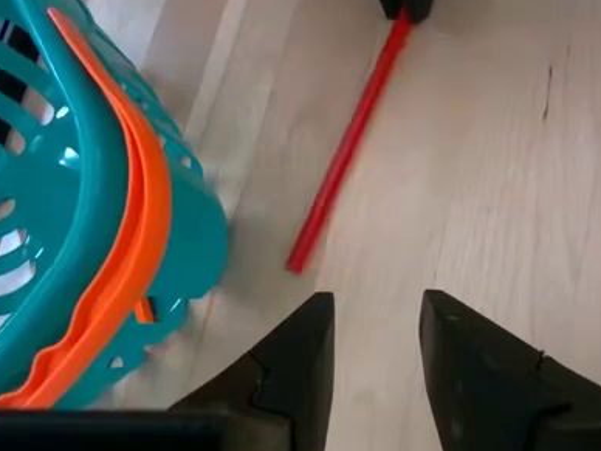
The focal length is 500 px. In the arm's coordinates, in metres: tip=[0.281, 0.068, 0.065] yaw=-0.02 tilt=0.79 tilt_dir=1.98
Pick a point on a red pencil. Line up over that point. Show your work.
Red pencil: pixel (350, 138)
Spot straight below the gripper: (445, 354)
Error right in the picture: about -0.032 m
Error up in the picture: about 0.090 m
Picture right, in the arm's axes = (cos(yaw), sin(yaw)) = (cos(-0.02), sin(-0.02)) = (1.000, -0.020)
Picture up, in the arm's axes = (-sin(yaw), cos(yaw)) = (0.020, 1.000)
Move = error right * picture right + error up * picture up = -0.032 * (1.000, -0.020) + 0.090 * (0.020, 1.000) = (-0.030, 0.091) m
New position = tip + move = (0.281, 0.068) + (-0.030, 0.091) = (0.251, 0.159) m
Distance to move = sqrt((-0.030)^2 + 0.091^2) = 0.096 m
Lined up already (within 0.02 m)? 0.096 >= 0.02, so no
